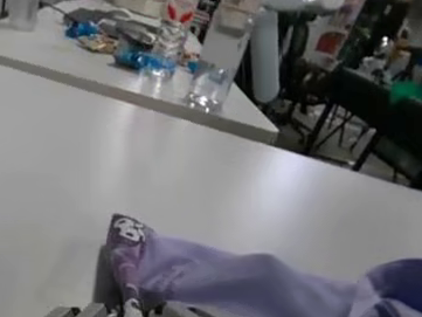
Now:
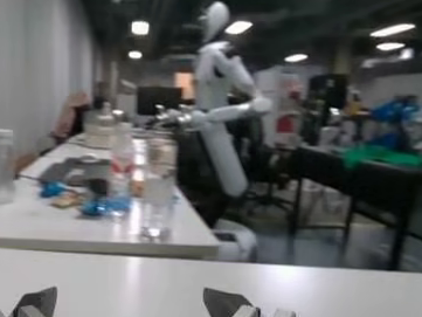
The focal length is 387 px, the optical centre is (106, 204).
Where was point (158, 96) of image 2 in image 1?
out of view
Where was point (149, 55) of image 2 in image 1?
out of view
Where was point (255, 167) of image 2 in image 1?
[286, 80]
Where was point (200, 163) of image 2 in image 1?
hidden
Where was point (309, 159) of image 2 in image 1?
[350, 84]
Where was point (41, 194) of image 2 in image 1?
[67, 33]
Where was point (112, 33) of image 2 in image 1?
out of view
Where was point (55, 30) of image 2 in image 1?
out of view
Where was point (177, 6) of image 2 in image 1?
out of view
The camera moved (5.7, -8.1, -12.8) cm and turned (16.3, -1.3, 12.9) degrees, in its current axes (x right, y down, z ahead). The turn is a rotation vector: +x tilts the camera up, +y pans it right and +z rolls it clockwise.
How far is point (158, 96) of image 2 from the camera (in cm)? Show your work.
In image 1: out of view, so can't triangulate
Estimated depth ≈ 478.5 cm
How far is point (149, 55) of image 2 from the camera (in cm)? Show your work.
In image 1: out of view, so can't triangulate
Estimated depth ≈ 615.3 cm
